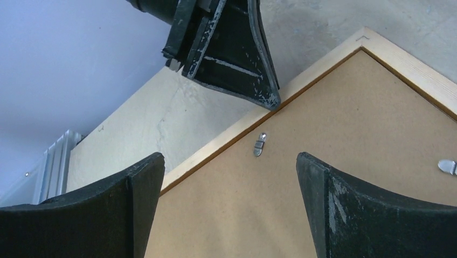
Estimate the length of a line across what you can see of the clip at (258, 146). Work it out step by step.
True span: about 2.4 cm
Opposite edges: (255, 156), (263, 133)
Span in the image = sqrt((263 - 255)^2 + (156 - 133)^2) = 24 px
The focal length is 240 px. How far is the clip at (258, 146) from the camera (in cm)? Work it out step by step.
Depth = focal length * true span / span in the image = 240 * 2.4 / 24 = 24.0 cm
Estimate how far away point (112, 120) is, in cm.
40.9
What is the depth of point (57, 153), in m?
0.47
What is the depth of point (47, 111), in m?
0.44
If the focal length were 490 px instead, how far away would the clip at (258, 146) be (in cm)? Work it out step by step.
Depth = focal length * true span / span in the image = 490 * 2.4 / 24 = 49.0 cm
